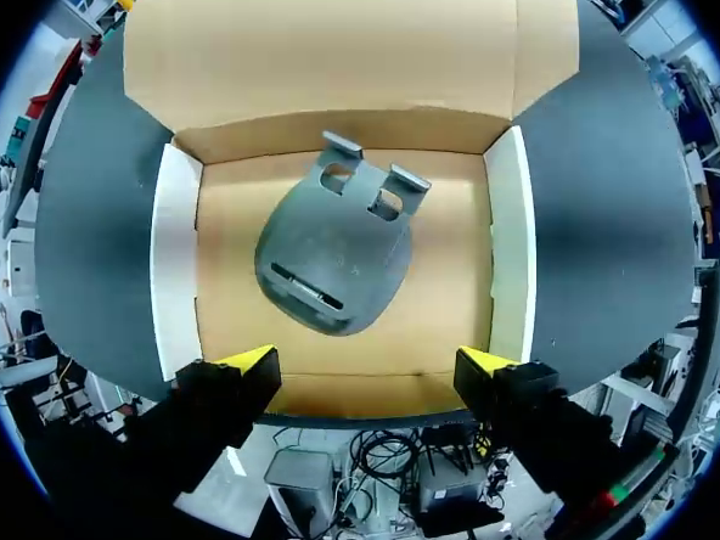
the box at column 175, row 259 range from camera - 5.1 in
camera depth of pixel column 516, row 331 - 4.1 in
camera depth of the metal phone stand at column 333, row 259 - 4.8 in
